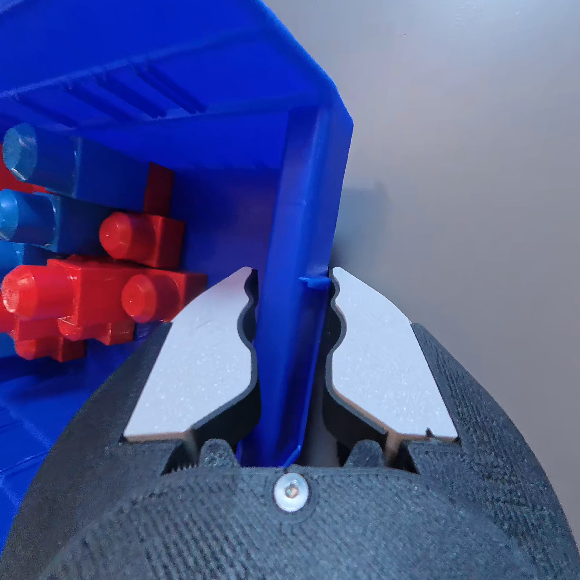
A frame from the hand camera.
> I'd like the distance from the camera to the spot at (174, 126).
13.3 centimeters
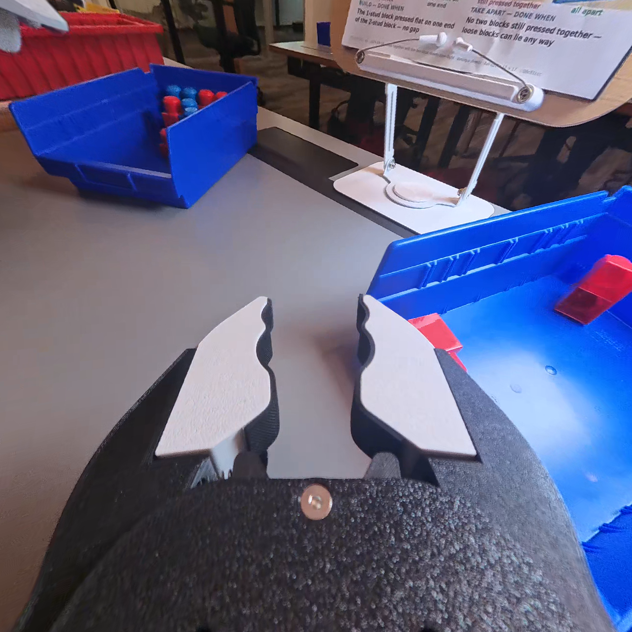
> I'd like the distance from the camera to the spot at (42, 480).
17.5 centimeters
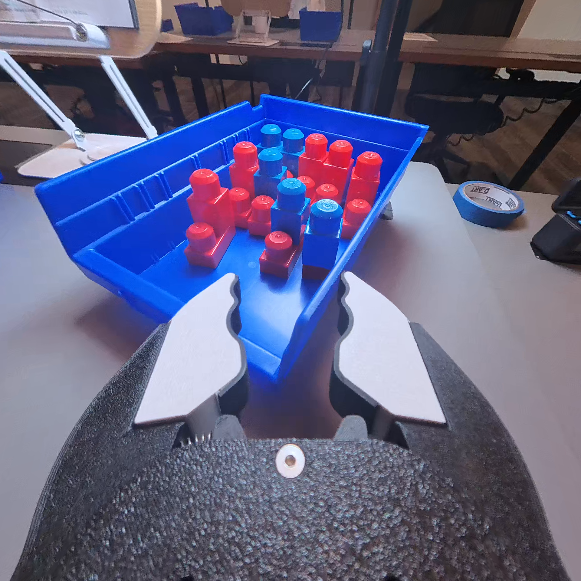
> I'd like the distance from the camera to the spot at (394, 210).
33.9 centimeters
